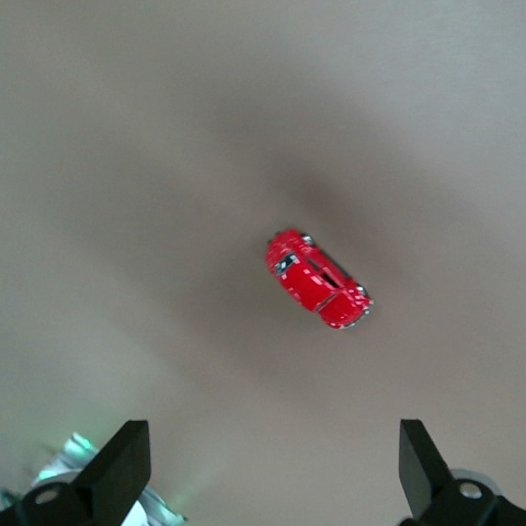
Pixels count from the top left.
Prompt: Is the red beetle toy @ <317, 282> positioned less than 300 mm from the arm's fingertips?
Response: yes

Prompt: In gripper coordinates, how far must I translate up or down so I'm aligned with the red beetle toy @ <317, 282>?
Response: up 40 mm

